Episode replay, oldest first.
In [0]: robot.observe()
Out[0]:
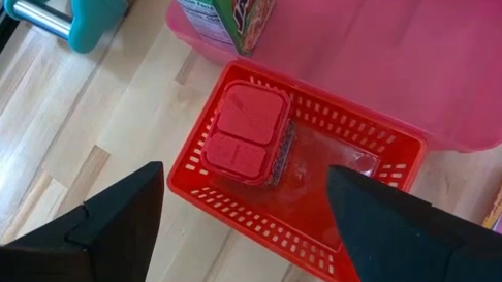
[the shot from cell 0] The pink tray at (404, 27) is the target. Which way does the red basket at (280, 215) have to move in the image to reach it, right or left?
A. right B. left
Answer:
A.
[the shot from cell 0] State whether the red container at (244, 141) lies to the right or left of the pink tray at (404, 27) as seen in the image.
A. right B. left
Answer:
B.
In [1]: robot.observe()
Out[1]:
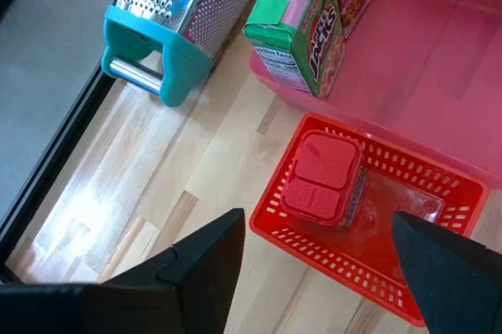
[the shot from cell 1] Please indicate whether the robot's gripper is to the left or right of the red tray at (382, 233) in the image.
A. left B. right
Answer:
A.
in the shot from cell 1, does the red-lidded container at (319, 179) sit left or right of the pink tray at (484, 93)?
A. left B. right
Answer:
A.
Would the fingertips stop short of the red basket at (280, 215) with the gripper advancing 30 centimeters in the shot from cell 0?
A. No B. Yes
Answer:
A.
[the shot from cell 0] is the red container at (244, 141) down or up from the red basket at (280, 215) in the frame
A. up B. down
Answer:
A.
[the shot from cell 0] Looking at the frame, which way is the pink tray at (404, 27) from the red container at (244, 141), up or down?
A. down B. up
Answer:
B.
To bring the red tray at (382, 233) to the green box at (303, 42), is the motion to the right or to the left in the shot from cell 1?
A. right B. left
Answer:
B.
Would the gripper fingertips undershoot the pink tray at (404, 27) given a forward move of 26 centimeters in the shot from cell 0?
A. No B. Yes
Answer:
A.
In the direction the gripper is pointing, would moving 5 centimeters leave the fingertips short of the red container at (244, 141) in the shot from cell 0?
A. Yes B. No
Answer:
A.
